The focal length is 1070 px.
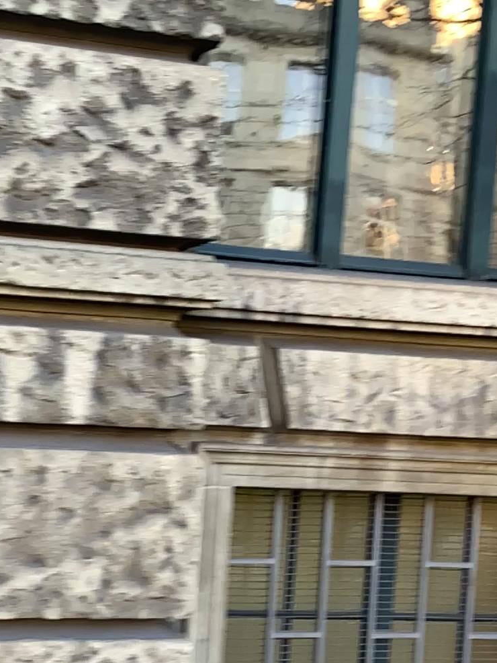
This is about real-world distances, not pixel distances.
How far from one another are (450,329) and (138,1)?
136 cm

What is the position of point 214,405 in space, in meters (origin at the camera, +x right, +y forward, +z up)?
(-0.10, 3.00, -0.21)

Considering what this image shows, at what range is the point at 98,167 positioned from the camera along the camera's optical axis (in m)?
2.76

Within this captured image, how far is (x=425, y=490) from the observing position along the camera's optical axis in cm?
354

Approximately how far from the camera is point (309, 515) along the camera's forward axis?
3.48m

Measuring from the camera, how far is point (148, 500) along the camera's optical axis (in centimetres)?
280

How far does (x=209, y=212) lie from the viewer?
2873 mm

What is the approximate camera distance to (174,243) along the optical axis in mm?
2827

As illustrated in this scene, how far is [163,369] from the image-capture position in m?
2.82

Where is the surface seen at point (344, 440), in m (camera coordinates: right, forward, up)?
(0.30, 3.34, -0.34)

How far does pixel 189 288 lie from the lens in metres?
2.89

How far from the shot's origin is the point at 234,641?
341cm

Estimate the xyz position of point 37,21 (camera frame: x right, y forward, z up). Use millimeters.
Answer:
(-529, 2720, 775)
